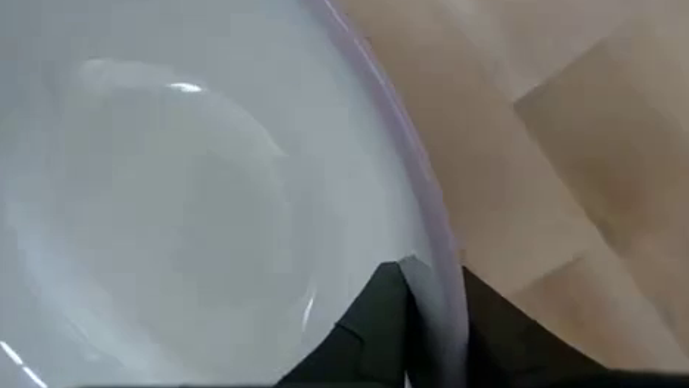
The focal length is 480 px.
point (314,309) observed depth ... 140 millimetres
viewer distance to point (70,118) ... 148 millimetres
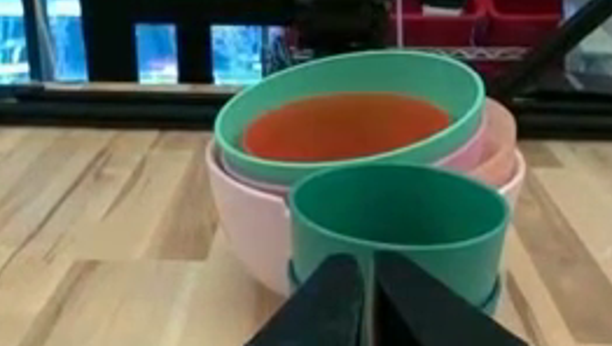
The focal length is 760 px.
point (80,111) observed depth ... 784 millimetres
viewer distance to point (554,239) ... 546 millimetres
